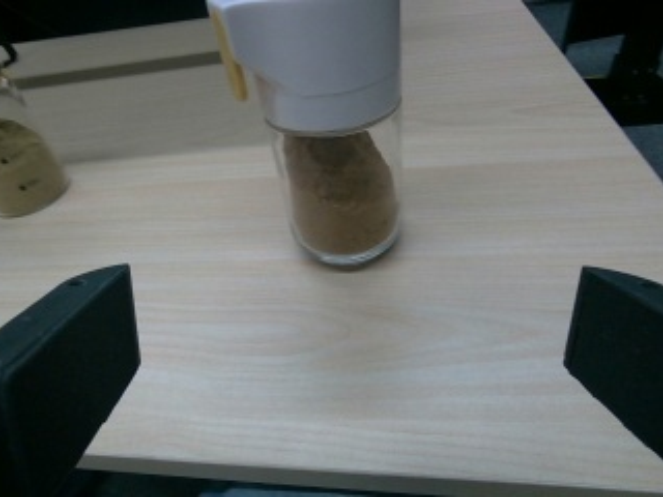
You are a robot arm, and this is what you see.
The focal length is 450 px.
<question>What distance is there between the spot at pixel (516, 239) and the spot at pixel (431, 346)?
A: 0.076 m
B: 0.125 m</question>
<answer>A: 0.076 m</answer>
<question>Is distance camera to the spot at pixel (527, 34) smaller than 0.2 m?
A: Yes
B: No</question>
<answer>B: No</answer>
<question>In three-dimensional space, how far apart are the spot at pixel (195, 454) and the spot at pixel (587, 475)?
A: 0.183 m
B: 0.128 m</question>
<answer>B: 0.128 m</answer>
